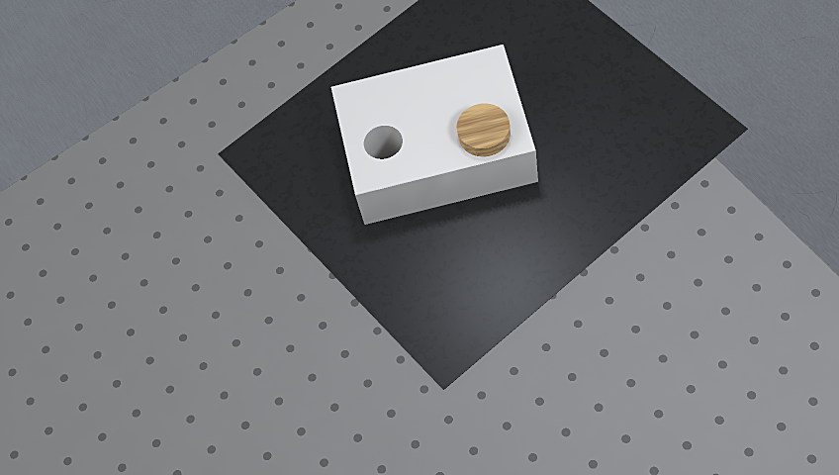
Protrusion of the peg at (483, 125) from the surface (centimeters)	1.3
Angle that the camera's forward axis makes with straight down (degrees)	28
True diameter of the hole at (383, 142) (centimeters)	3.3
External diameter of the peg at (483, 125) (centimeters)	4.4
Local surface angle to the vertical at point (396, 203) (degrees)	0
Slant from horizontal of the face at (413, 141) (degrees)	0
